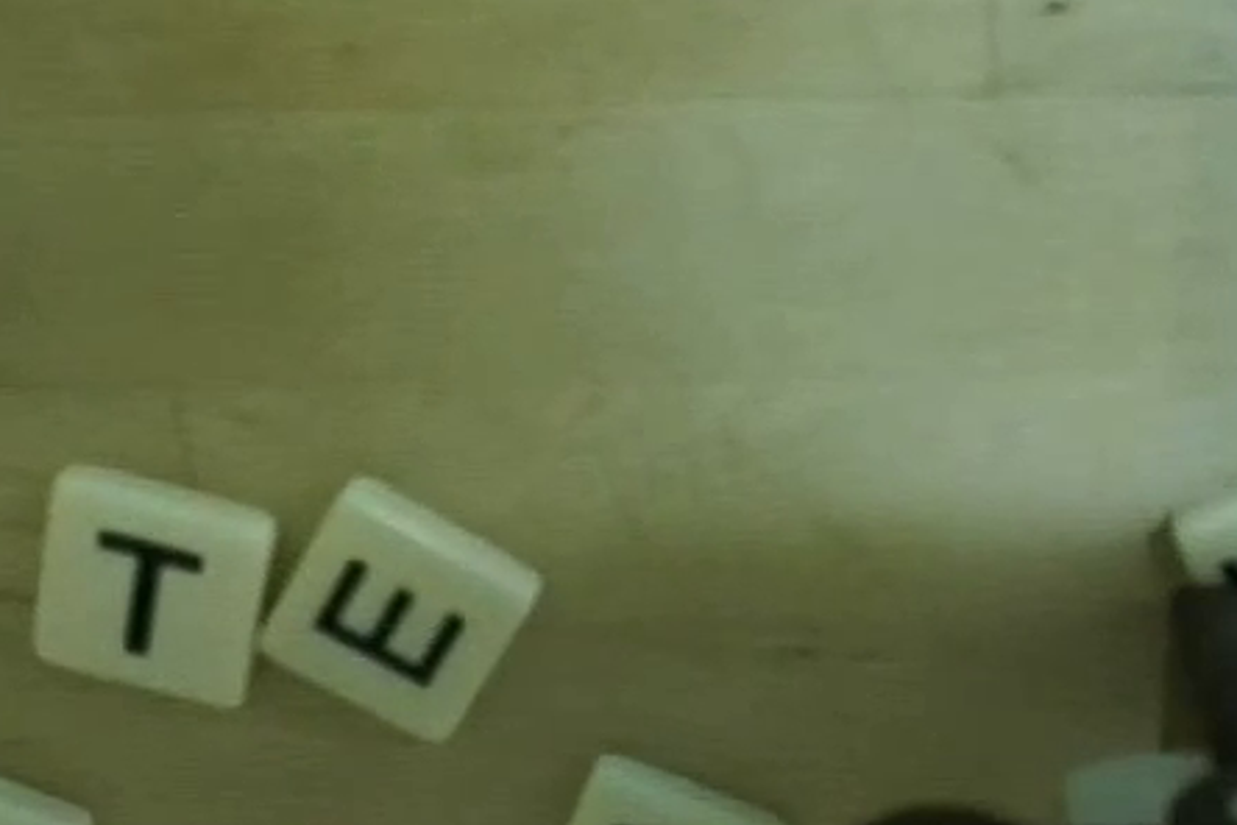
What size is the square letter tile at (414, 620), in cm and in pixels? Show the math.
True span: about 1.9 cm
Edge pixels: (302, 559), (495, 665)
Span in pixels = sqrt((495 - 302)^2 + (665 - 559)^2) = 220 px
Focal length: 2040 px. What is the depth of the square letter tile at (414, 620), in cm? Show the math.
Distance from the camera = focal length * true span / span in pixels = 2040 * 1.9 / 220 = 17.6 cm
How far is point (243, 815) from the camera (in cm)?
19.1
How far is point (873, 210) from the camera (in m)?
0.164
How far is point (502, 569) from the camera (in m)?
0.178
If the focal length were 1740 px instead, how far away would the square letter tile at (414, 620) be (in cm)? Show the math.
Distance from the camera = focal length * true span / span in pixels = 1740 * 1.9 / 220 = 15.0 cm
